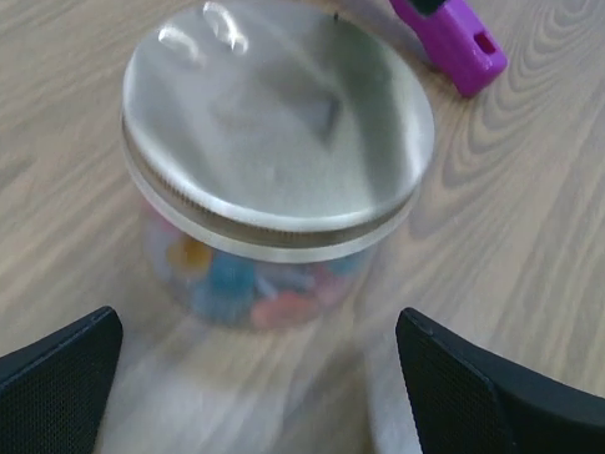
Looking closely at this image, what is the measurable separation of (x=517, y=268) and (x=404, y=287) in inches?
2.06

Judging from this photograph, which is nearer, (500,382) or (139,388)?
(500,382)

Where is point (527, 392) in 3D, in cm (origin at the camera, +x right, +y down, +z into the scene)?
(3.8, 2.8, 8.3)

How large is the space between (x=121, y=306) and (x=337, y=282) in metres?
0.07

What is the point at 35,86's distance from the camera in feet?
0.65

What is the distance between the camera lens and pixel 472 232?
0.21 m

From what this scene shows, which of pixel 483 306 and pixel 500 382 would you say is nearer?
pixel 500 382

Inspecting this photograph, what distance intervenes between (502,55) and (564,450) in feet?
0.73

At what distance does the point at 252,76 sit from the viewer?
0.13 metres

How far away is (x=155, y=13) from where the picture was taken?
239 millimetres

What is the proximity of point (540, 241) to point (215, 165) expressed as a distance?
0.528 ft

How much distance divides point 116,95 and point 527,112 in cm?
20.3

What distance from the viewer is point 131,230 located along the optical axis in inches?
6.72

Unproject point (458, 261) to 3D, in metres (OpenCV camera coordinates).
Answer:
(0.062, 0.014, 0.197)

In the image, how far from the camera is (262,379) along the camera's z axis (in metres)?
0.15

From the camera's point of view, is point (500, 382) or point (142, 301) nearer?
point (500, 382)

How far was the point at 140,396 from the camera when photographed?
0.461ft

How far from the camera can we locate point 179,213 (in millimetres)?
110

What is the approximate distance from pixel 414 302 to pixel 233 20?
0.372ft

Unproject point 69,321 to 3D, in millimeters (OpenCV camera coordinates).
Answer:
(-73, 30, 148)

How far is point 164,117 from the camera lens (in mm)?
114

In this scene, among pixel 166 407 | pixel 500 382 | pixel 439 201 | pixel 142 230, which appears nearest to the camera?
pixel 500 382

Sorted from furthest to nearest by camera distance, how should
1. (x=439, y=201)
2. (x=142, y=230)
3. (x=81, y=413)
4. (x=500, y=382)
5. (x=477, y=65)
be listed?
(x=477, y=65)
(x=439, y=201)
(x=142, y=230)
(x=81, y=413)
(x=500, y=382)
